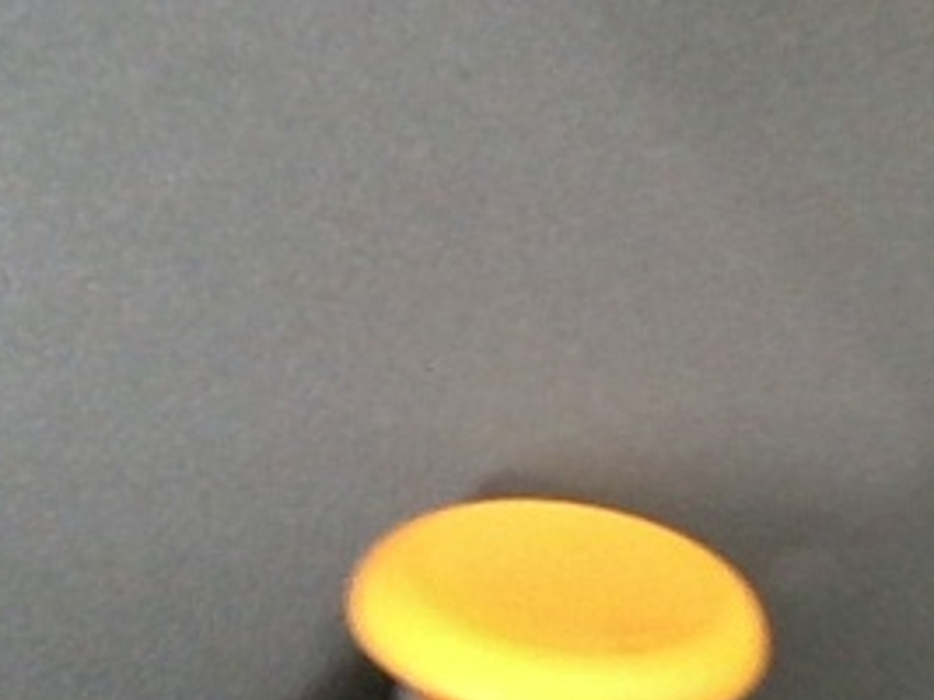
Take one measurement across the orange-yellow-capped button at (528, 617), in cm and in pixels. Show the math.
Real size ≈ 4.1 cm
Opposite edges: (347, 601), (769, 639)
Size in the image = √((769 − 347)² + (639 − 601)²) = 424 px
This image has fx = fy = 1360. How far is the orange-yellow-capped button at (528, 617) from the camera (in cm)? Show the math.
Distance from the camera = focal length × real size / size in the image = 1360 × 4.1 / 424 = 13.2 cm
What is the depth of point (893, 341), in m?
0.145
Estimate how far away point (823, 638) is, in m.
0.154
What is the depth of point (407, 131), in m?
0.135
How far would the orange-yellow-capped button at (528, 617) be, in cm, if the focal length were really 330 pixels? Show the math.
Distance from the camera = focal length × real size / size in the image = 330 × 4.1 / 424 = 3.2 cm
